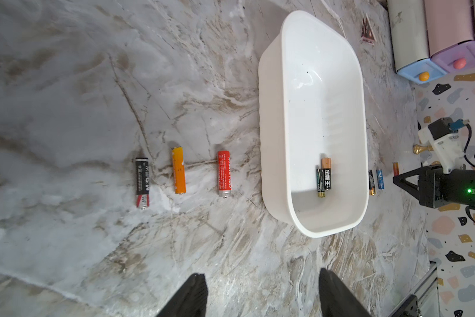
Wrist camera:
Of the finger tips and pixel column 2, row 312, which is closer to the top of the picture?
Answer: the finger tips
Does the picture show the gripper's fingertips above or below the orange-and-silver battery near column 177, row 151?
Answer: below
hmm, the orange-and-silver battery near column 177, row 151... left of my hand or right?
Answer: left
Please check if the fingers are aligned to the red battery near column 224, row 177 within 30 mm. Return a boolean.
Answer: false
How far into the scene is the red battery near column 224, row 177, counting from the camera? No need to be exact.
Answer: 219 mm
